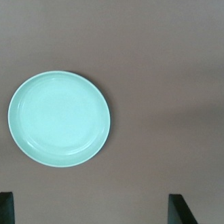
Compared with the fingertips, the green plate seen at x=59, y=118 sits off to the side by 3.6 inches to the left.
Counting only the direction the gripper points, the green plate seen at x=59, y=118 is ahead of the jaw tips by 14.7 inches.
